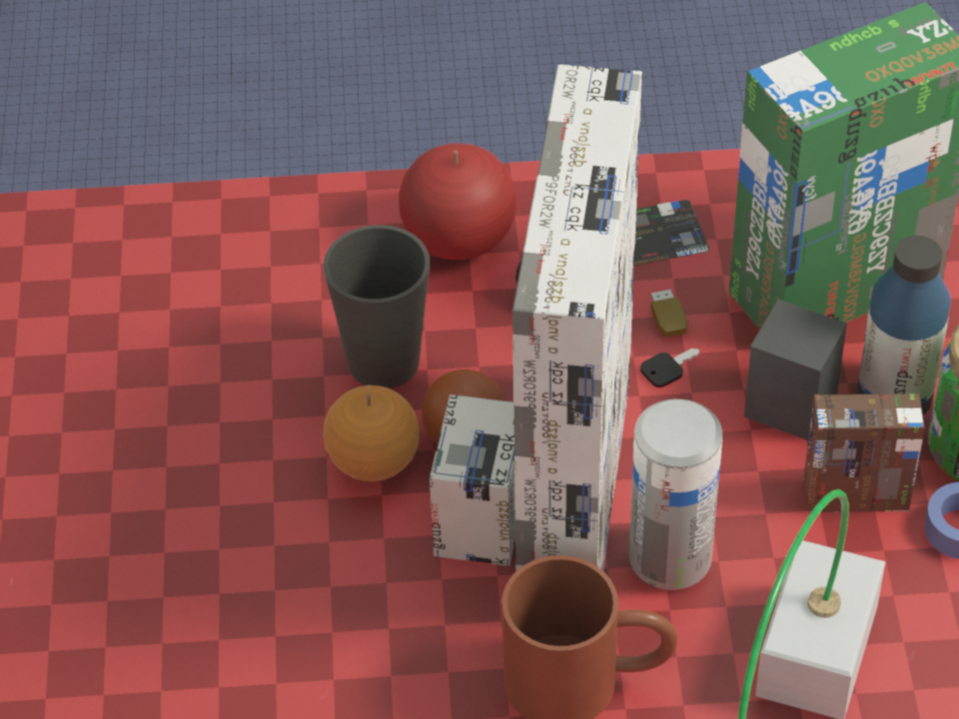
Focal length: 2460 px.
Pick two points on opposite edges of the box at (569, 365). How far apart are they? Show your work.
Actual span ≈ 29.5 cm
Edges: (562, 554), (582, 67)
Span in pixels = √((582 − 562)² + (554 − 67)²) = 487 px
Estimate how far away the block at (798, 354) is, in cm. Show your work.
Actual span ≈ 8.6 cm
Edges: (773, 428), (814, 312)
Span in pixels = √((814 − 773)² + (428 − 312)²) = 123 px
Distance = focal length × actual span / span in pixels = 2460 × 8.6 / 123 = 172.0 cm
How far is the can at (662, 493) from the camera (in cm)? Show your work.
Actual span ≈ 5.1 cm
Edges: (632, 492), (716, 496)
Span in pixels = √((716 − 632)² + (496 − 492)²) = 84 px
Distance = focal length × actual span / span in pixels = 2460 × 5.1 / 84 = 149.4 cm
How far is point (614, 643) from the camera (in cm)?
147.7
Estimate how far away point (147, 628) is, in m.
1.558
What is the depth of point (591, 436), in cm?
141.2
